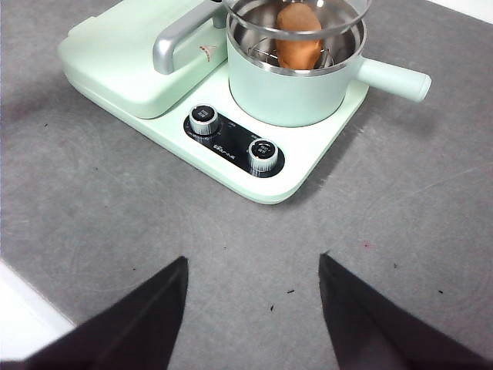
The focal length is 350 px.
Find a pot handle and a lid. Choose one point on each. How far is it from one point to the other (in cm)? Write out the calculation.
Pot handle: pixel (408, 84), depth ≈ 38.2 cm
Lid: pixel (337, 15), depth ≈ 41.4 cm
Gap across the image ≈ 11.4 cm
Depth gap = 41.4 - 38.2 = 3.2 cm
Distance = sqrt(gap across the image^2 + depth gap^2) = sqrt(11.4^2 + 3.2^2) = 11.8 cm
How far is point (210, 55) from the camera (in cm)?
44.4
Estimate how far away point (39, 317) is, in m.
0.353
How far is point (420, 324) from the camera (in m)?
0.078
